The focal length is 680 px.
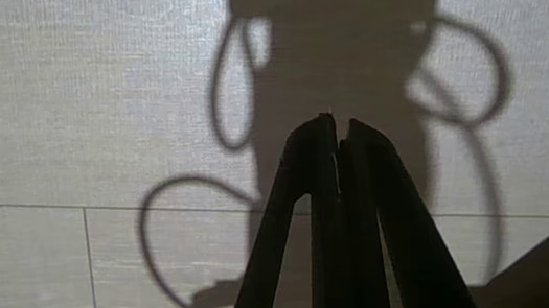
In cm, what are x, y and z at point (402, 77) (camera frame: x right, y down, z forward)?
(8.2, -4.9, 43.9)

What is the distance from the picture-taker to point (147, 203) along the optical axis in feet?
1.560

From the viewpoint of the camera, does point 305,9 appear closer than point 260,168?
Yes

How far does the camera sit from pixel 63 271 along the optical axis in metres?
0.499

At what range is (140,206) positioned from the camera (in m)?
0.477

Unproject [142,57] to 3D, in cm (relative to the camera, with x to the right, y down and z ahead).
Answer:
(-8.4, -6.1, 43.8)

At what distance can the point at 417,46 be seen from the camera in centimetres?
43.2

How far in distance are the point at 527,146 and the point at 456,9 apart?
106mm

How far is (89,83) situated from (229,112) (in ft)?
0.304

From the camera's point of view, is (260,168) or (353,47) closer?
(353,47)

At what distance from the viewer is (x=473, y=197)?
1.538 feet

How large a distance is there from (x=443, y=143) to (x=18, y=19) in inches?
11.25

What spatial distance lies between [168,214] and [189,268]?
4.6 centimetres

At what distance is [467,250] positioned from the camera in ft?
1.589

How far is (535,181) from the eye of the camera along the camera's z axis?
46.3 centimetres

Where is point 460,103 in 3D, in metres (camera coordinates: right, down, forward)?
(0.121, -0.033, 0.444)

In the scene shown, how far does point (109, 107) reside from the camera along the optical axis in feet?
1.479

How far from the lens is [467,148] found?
45.6 cm

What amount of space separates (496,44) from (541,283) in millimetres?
184

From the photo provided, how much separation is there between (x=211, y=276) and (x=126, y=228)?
71 millimetres
